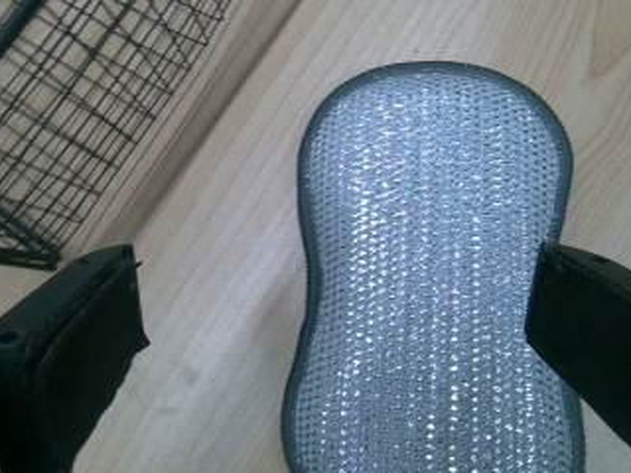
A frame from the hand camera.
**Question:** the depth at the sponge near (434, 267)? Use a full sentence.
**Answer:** Looking through the camera, the sponge near (434, 267) is about 15.5 cm away.

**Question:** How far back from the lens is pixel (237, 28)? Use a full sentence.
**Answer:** Measured from the camera, pixel (237, 28) is 19.1 cm away.

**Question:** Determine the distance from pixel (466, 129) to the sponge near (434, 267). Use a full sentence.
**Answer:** A straight line from pixel (466, 129) to the sponge near (434, 267) would be 5.3 cm long.

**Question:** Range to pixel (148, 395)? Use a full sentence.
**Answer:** From the lens, pixel (148, 395) is about 17.2 cm away.

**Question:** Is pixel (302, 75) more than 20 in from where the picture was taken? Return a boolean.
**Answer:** False

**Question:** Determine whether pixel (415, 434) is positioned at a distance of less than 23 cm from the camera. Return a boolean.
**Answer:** True

